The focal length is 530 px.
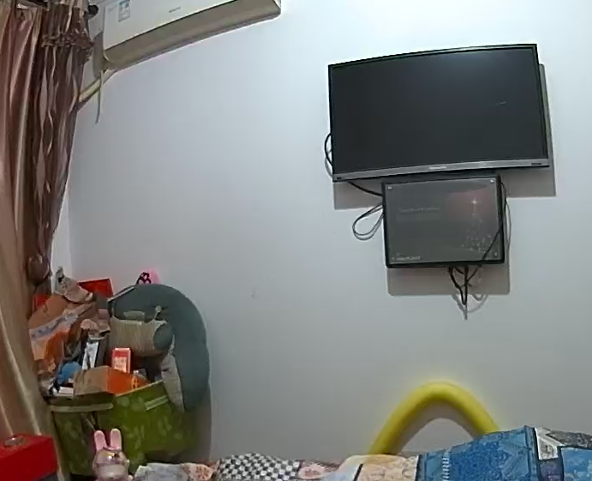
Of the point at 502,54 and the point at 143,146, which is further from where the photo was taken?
the point at 143,146

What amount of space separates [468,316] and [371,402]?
0.469 metres

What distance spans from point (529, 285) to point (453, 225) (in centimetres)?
32.3

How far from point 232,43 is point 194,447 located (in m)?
1.698

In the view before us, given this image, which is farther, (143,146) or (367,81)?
(143,146)

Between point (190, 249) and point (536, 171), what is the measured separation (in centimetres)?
134.9

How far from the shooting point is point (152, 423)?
71.15 inches

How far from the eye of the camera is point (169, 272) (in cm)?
219.0

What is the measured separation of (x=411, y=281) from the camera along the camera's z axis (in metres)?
1.792

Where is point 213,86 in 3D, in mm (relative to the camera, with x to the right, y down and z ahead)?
(-360, -658, 2167)

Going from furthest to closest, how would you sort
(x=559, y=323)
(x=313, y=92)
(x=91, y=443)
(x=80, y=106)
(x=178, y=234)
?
(x=80, y=106) > (x=178, y=234) > (x=313, y=92) > (x=91, y=443) > (x=559, y=323)

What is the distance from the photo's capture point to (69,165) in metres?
2.479

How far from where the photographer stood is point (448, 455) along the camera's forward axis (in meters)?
0.988

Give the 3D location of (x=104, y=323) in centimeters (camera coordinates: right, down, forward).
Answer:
(-77.5, 29.2, 201.3)

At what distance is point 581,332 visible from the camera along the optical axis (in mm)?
1548

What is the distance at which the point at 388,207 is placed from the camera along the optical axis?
176.1cm

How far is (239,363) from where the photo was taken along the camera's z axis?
6.681 ft

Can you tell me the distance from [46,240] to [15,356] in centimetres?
64.5

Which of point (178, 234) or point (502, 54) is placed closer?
point (502, 54)

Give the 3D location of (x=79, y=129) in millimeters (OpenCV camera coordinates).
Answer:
(-1089, -595, 2475)

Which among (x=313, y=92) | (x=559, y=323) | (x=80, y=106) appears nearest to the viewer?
(x=559, y=323)

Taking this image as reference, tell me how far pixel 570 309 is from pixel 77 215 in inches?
85.38

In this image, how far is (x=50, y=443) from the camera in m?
1.211
